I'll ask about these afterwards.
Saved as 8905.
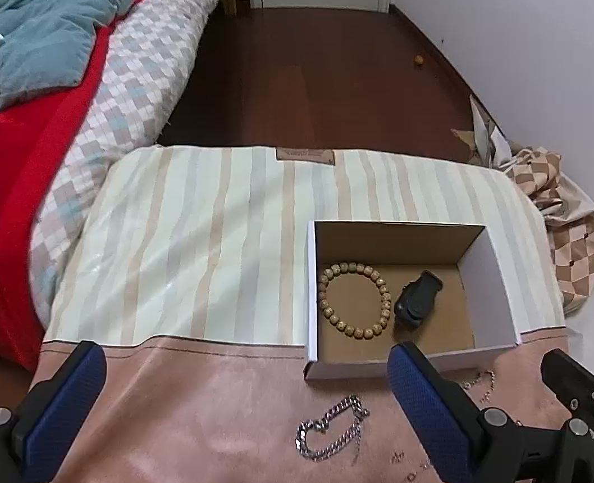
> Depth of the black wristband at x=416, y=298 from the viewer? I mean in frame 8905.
approximately 273 millimeters
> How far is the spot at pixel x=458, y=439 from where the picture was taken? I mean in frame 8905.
approximately 67 millimeters
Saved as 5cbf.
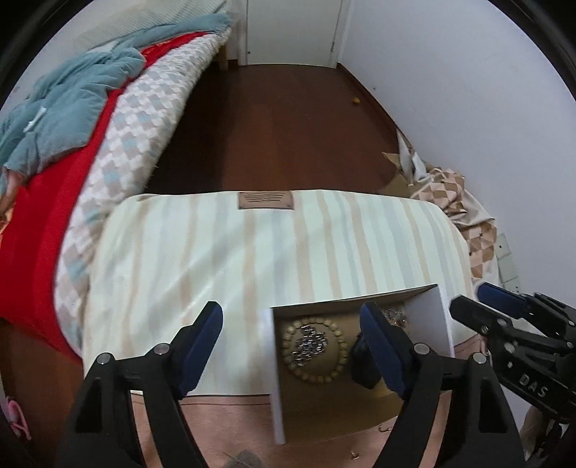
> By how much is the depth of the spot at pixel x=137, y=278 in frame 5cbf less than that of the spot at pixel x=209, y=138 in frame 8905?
892 millimeters
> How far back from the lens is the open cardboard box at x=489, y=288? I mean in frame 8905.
approximately 288 millimeters
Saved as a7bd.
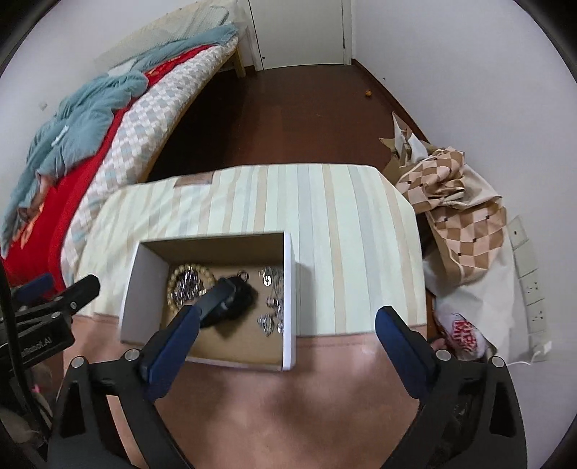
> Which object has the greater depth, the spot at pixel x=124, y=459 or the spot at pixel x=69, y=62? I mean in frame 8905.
the spot at pixel x=69, y=62
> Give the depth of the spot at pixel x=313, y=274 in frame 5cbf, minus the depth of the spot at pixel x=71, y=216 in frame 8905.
-87 millimeters
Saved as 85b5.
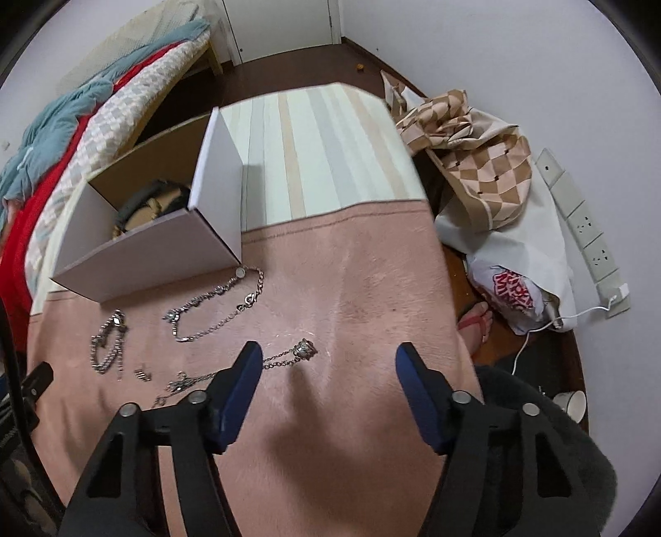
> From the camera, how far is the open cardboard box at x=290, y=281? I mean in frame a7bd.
approximately 182 millimeters
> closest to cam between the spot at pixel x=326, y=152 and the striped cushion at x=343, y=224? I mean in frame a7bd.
the striped cushion at x=343, y=224
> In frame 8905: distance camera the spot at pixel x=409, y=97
approximately 1330 millimeters
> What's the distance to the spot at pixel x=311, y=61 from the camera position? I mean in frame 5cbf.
approximately 1562 millimeters
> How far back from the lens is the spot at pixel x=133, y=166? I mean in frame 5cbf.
approximately 321 millimeters
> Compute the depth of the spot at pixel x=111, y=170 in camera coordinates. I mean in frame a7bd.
approximately 408 millimeters
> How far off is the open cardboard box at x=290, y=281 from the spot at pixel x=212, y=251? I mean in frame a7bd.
approximately 105 millimeters
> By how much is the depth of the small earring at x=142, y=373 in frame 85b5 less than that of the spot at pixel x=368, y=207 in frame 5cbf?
153 millimeters
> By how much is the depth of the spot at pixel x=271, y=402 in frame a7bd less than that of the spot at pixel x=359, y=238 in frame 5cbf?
92 millimeters
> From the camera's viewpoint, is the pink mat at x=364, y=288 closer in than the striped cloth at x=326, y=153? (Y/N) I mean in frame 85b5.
Y
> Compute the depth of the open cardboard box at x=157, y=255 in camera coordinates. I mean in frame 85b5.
approximately 145 millimeters
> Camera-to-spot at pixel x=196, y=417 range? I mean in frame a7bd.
approximately 186 millimeters
